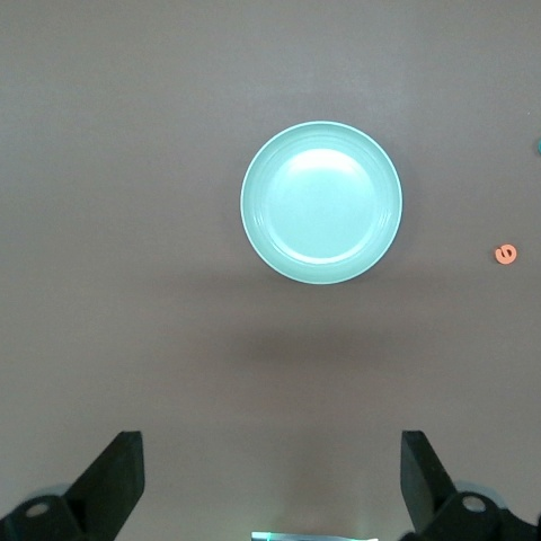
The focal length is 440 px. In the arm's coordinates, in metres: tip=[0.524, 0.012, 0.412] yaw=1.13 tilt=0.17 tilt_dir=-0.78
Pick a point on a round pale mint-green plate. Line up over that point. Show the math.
Round pale mint-green plate: at (321, 200)
Spot straight below the gripper: (311, 244)
Offset right in the picture ≈ 0.014 m
Offset up in the picture ≈ 0.056 m
Picture right, in the arm's axes = (cos(yaw), sin(yaw)) = (cos(1.13), sin(1.13)) = (0.427, 0.904)
Picture up, in the arm's axes = (-sin(yaw), cos(yaw)) = (-0.904, 0.427)
Move = offset right · picture right + offset up · picture up = 0.014 · (0.427, 0.904) + 0.056 · (-0.904, 0.427) = (-0.045, 0.037) m
Target = tip + move = (0.524, 0.012) + (-0.045, 0.037) = (0.479, 0.049) m
Distance to move = √((-0.045)² + 0.037²) = 0.058 m
Lined up before the move (within 0.02 m)? 0.058 ≥ 0.02, so no
